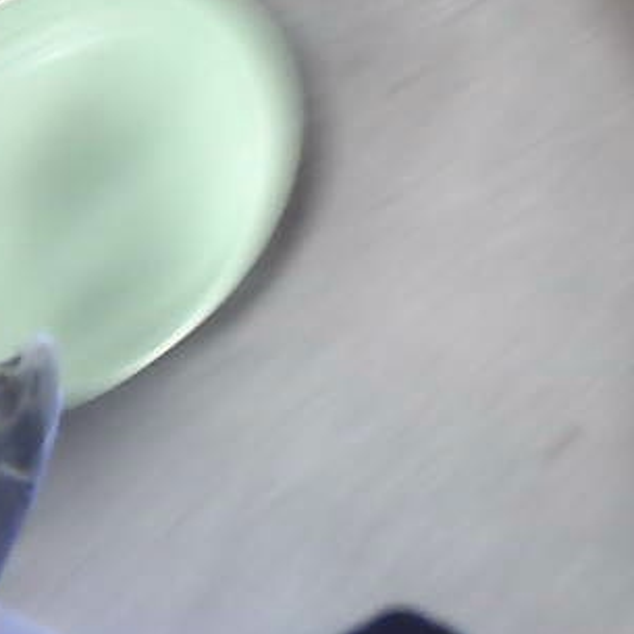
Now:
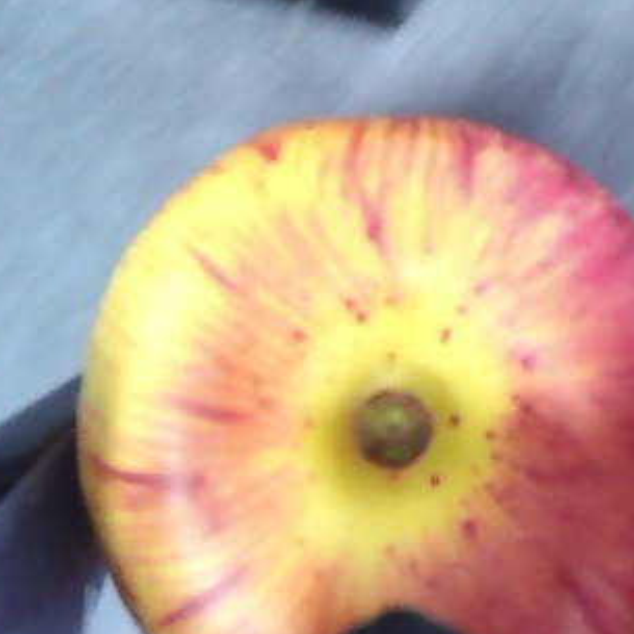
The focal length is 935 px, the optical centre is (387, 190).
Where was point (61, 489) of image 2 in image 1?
on the gripper
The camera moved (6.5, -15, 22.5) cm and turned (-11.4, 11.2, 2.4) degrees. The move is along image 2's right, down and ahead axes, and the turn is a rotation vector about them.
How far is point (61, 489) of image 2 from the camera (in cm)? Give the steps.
Same point in image 1: it moves with the camera, so can't triangulate
Depth ≈ 10.2 cm
